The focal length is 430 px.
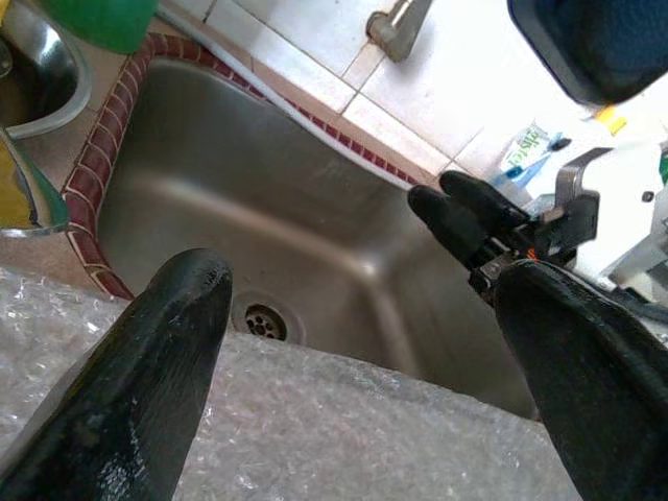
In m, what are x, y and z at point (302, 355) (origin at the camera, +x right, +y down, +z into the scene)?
(-0.014, 0.041, 0.172)

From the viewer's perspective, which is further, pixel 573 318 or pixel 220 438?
pixel 220 438

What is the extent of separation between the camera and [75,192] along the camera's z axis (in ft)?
0.61

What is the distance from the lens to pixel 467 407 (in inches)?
8.60

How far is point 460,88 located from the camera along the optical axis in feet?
1.83

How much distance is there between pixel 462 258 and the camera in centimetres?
25.4

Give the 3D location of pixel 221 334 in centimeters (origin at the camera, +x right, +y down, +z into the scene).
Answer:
(-2.5, 1.8, 9.4)

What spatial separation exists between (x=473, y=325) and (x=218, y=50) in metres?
0.39

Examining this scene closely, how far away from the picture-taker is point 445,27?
49.8 cm

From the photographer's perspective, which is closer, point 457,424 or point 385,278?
point 457,424

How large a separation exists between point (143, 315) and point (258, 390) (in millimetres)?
89

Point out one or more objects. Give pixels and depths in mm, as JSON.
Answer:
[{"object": "drain", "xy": [261, 323], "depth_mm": 451}]

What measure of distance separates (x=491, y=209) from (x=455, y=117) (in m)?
0.39

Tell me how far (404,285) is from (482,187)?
329 millimetres

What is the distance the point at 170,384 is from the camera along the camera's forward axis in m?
0.07

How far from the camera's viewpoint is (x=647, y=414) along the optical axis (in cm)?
6.0

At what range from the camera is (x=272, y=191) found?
0.50m

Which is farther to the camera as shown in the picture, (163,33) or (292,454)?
(163,33)
